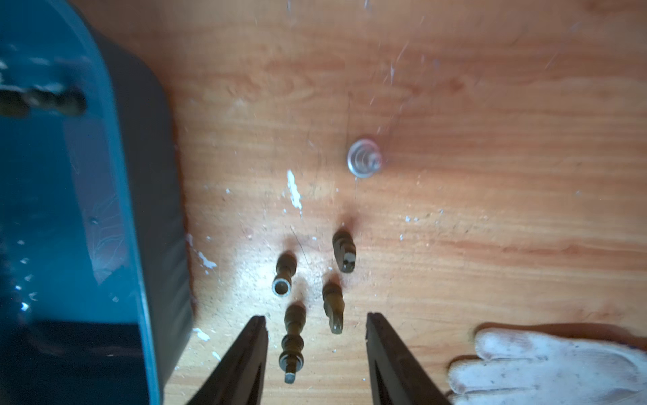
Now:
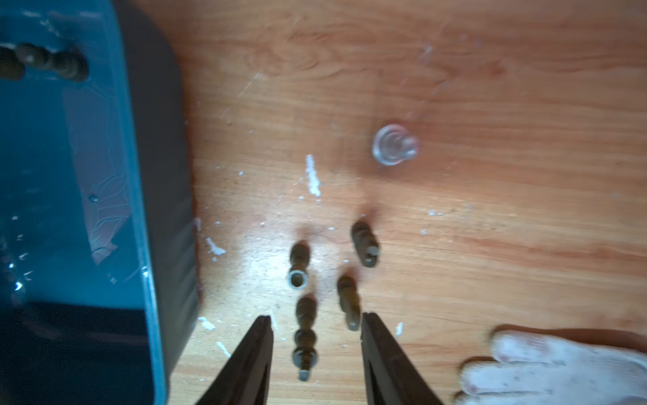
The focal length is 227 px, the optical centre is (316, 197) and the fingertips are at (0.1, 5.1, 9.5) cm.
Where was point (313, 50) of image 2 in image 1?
[288, 77]
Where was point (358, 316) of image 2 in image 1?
[341, 320]
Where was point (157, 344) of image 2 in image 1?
[150, 352]
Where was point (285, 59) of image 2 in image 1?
[263, 86]
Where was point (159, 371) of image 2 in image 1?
[153, 378]
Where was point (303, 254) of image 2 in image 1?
[289, 264]
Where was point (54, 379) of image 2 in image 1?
[58, 393]
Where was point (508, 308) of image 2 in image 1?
[489, 306]
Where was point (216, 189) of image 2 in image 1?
[205, 206]
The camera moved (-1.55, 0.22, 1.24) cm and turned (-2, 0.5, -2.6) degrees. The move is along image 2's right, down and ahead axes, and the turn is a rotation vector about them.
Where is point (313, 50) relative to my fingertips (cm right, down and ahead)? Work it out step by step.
In image 1: (288, 77)
Lens distortion: small
Without the rotation = (288, 77) rotated by (2, -0.5, 2.6) degrees = (291, 65)
Shift in x = 291 - 313 = -22 px
Pixels from centre = 291 - 316 = -25 px
Depth = (focal length * move right - pixels from centre * move ahead) / shift = (227 * (-1.55) - (-25) * 1.24) / (-22) = (-351.85 - (-31)) / (-22) = -320.85 / (-22) = 14.6 cm
Right of the camera ~ -0.2 cm
Down from the camera ~ -8.8 cm
From the fingertips = (right, down, depth) - fingertips = (-0.2, -8.8, 14.6) - (0.1, 5.1, 9.5) = (-0.3, -13.9, 5.1) cm
Is that point where the fingertips would close? no
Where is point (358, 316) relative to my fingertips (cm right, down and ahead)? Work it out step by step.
In image 1: (341, 320)
Lens distortion: small
Without the rotation = (341, 320) rotated by (2, -0.5, 2.6) degrees = (333, 311)
Shift in x = 333 - 358 = -25 px
Pixels from centre = 333 - 316 = 17 px
Depth = (focal length * move right - pixels from centre * move ahead) / shift = (227 * (-1.55) - 17 * 1.24) / (-25) = (-351.85 - 21.08) / (-25) = -372.93 / (-25) = 14.9 cm
Right of the camera ~ 2.8 cm
Down from the camera ~ 7.3 cm
From the fingertips = (right, down, depth) - fingertips = (2.8, 7.3, 14.9) - (0.1, 5.1, 9.5) = (2.7, 2.2, 5.4) cm
Is that point where the fingertips would close? no
